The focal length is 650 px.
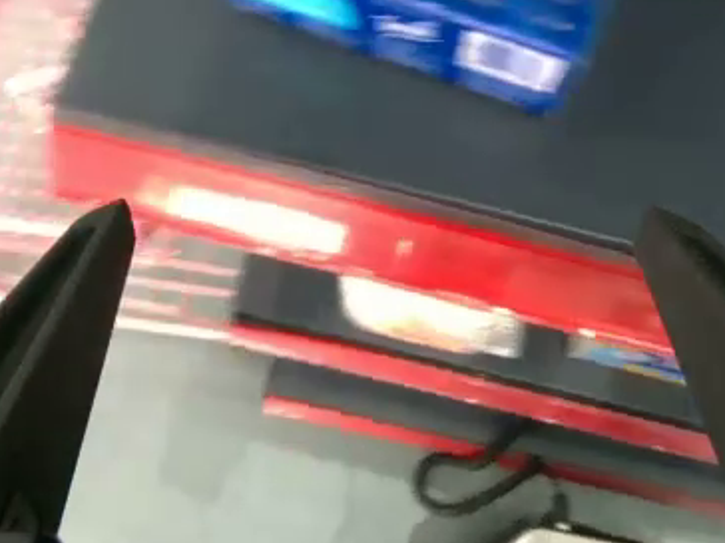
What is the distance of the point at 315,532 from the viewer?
1184 millimetres

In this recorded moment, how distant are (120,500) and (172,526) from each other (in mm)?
108

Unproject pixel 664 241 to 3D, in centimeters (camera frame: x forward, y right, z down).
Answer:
(12.0, 5.4, -0.5)

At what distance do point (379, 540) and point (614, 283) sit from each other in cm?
100.9

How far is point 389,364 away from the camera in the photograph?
2.297ft

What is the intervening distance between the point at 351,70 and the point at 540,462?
974 millimetres

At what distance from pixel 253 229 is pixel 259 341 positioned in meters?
0.44

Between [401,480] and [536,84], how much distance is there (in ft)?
3.39

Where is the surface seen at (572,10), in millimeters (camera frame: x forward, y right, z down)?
(254, 81, -101)

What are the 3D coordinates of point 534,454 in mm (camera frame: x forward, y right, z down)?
(1128, 290, 311)

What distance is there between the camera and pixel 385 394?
112.2 centimetres

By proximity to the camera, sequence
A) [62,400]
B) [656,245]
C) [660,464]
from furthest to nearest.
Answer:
[660,464], [656,245], [62,400]

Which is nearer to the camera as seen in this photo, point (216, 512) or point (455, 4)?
point (455, 4)

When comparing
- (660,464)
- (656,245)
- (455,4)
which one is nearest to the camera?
(656,245)

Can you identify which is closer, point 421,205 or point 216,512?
point 421,205

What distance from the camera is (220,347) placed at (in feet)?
4.10

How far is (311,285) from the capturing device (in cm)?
72.0

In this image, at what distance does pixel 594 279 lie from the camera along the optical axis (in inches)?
11.34

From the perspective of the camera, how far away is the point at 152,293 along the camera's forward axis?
119.5 cm

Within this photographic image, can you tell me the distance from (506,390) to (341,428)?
0.59 meters

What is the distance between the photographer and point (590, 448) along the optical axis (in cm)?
112.1

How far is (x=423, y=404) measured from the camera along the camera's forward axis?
1118 millimetres

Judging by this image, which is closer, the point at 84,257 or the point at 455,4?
the point at 84,257
